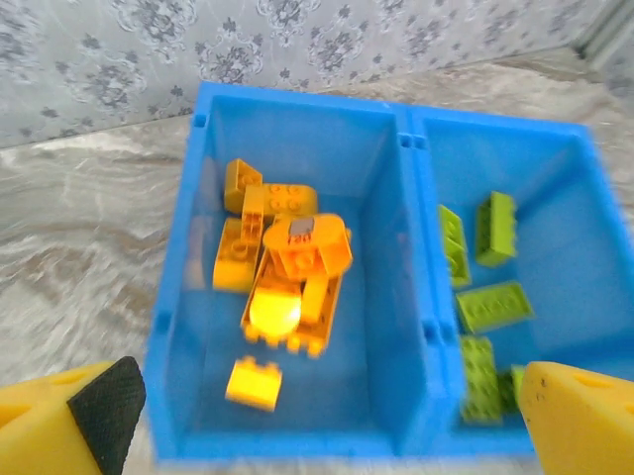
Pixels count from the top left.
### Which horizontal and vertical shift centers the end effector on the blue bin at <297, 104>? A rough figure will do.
left: 21 mm, up: 39 mm

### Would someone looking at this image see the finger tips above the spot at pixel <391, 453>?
yes

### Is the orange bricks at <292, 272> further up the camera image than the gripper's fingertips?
yes

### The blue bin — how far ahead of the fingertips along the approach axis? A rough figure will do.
roughly 220 mm

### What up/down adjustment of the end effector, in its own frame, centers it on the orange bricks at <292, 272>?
down: 78 mm

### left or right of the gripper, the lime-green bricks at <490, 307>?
right

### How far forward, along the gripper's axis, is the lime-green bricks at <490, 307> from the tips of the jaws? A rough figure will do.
roughly 211 mm

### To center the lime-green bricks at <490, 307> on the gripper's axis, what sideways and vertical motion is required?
right: 143 mm, down: 128 mm

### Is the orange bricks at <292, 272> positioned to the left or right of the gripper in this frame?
left

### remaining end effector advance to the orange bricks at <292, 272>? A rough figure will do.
roughly 183 mm

